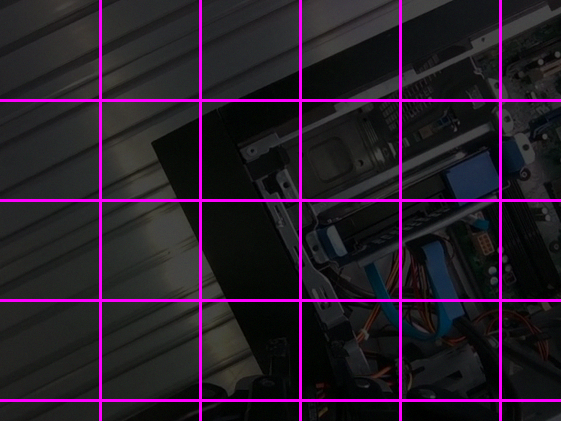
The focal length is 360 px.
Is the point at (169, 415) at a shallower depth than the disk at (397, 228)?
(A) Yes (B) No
(A)
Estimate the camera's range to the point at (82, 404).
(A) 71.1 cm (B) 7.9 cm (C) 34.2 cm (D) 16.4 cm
(C)
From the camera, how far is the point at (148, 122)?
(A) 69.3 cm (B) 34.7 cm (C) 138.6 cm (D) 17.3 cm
(B)
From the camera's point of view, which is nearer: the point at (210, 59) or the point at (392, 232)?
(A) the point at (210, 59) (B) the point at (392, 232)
(B)
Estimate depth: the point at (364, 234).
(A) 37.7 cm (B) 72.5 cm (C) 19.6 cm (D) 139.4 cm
(C)
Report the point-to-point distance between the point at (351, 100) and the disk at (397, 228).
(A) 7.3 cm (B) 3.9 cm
(A)
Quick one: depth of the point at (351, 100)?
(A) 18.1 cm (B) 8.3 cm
(A)
